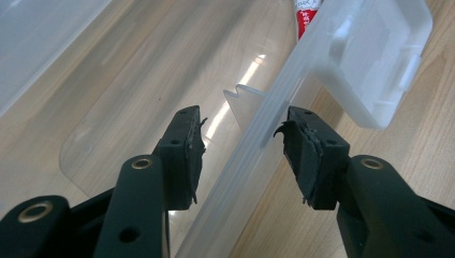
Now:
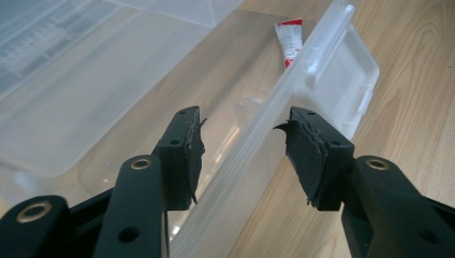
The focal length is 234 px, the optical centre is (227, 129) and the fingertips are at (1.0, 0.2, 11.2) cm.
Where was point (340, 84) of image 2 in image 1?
[375, 47]
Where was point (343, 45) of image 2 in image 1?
out of view
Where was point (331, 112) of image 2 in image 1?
[358, 88]
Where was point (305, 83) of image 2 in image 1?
[329, 53]
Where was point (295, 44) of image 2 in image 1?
out of view
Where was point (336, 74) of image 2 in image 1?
[370, 33]
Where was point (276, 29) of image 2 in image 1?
out of view
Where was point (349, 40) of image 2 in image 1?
out of view
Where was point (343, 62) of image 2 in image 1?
[382, 14]
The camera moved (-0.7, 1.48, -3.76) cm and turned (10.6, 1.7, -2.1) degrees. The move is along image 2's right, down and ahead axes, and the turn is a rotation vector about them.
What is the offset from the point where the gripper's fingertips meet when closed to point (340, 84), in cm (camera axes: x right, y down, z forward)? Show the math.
Match in image 1: (375, 47)
Lens distortion: small
Corrected for the turn = (375, 47) rotated by (-10.6, -1.7, 2.1) degrees = (361, 99)
Parallax in x = 361 - 340 = 21 px
Pixels from centre = 361 - 227 = 134 px
Depth = (focal length * move right - pixels from centre * move ahead) / parallax = (234 * (-0.7) - 134 * (-3.76)) / 21 = (-163.8 - (-503.84)) / 21 = 340.04 / 21 = 16.2 cm
Right of the camera = (x - centre x) * depth / focal length = (340 - 227) * 16.2 / 234 = 7.8 cm
Down from the camera = (y - centre y) * depth / focal length = (84 - 129) * 16.2 / 234 = -3.1 cm
Offset = (right, down, depth) - fingertips = (7.8, -3.1, 16.2) - (1.0, 0.2, 11.2) = (6.8, -3.3, 5.0) cm
Between the fingers? no
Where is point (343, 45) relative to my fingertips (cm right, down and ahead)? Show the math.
Match in image 1: out of view, so can't triangulate
Estimated depth ~ 14.9 cm
Right of the camera = (x - centre x) * depth / focal length = (343 - 227) * 14.9 / 234 = 7.4 cm
Down from the camera = (y - centre y) * depth / focal length = (45 - 129) * 14.9 / 234 = -5.3 cm
Offset = (right, down, depth) - fingertips = (7.4, -5.3, 14.9) - (1.0, 0.2, 11.2) = (6.4, -5.5, 3.7) cm
Between the fingers? no
